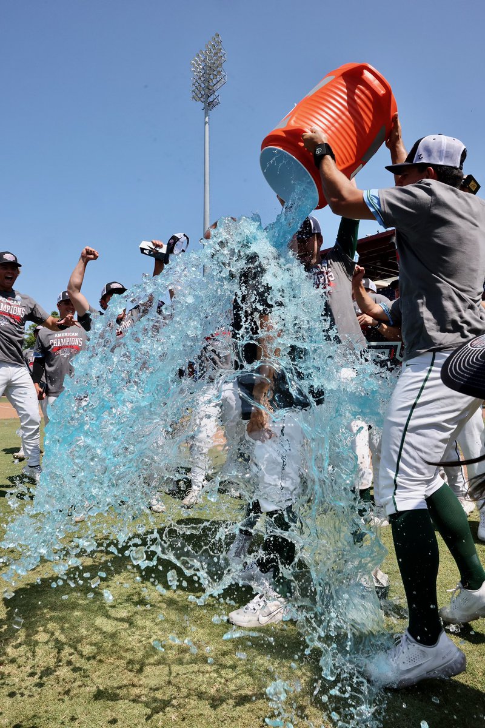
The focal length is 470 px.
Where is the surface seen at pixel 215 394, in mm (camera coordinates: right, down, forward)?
(-137, 152, 2383)

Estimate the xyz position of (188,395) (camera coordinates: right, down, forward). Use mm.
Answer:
(-271, 158, 2377)

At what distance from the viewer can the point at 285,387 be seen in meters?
2.32

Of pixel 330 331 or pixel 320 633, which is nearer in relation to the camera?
pixel 320 633

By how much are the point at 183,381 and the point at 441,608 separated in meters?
1.62

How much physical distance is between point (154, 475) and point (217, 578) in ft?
2.31

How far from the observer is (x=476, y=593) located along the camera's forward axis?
1959 millimetres

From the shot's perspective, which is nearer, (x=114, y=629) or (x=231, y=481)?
(x=114, y=629)

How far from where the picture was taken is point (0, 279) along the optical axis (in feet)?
15.9

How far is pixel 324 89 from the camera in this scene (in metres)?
2.46

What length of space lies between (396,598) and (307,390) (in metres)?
1.18

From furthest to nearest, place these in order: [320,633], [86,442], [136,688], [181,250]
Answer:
[181,250] > [86,442] > [320,633] > [136,688]

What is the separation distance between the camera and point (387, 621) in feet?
7.03

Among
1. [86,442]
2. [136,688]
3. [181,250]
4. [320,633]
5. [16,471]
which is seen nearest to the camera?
[136,688]

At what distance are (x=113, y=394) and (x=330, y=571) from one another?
1314 millimetres

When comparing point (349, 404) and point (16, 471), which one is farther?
point (16, 471)

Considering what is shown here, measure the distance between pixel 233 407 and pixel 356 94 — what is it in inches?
70.3

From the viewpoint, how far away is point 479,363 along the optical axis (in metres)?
1.13

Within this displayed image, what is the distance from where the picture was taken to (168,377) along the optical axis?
2.31 m

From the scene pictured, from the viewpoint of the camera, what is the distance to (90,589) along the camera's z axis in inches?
96.8

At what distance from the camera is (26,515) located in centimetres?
271

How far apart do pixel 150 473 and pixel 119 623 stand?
67 centimetres

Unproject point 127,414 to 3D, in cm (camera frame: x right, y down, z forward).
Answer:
(-56, 25, 231)
